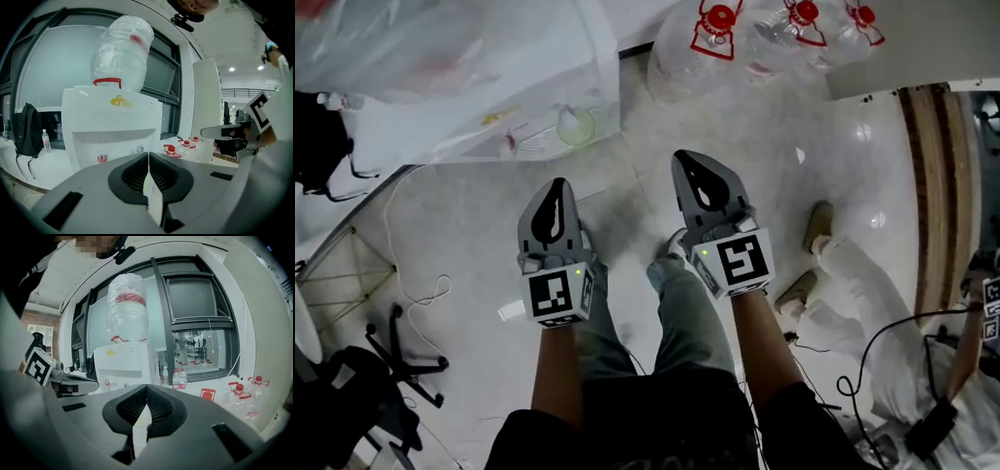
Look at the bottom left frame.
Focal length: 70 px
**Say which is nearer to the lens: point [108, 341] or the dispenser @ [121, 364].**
dispenser @ [121, 364]

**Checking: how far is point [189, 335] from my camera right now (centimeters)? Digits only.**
90.9

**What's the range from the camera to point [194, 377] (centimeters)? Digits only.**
77.1

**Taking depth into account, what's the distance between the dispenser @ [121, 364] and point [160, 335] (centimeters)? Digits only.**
70.9

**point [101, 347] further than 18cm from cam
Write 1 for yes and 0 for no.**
1

